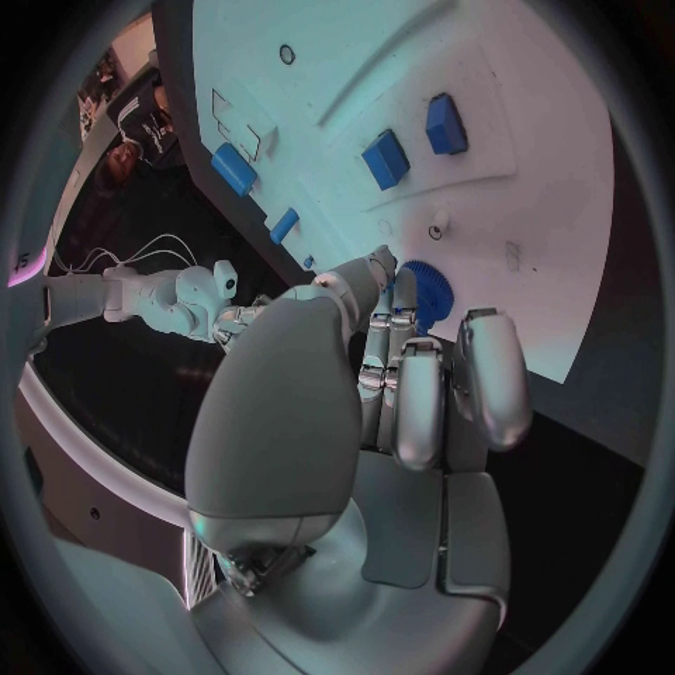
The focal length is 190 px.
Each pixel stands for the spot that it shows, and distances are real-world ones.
- the spot at pixel column 418, row 155 to the spot at pixel column 187, row 314 dist: 37.6 cm
- distance between the spot at pixel column 225, row 290 and the spot at pixel column 393, row 236: 28.0 cm
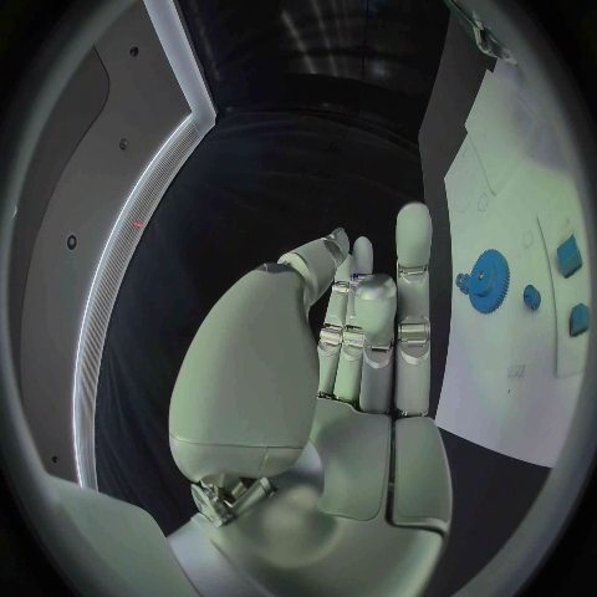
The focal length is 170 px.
- the spot at pixel column 254, row 128 to the spot at pixel column 194, row 142 dist: 69.4 cm
- distance between the spot at pixel column 202, row 124 and the spot at pixel column 368, row 131: 146.3 cm
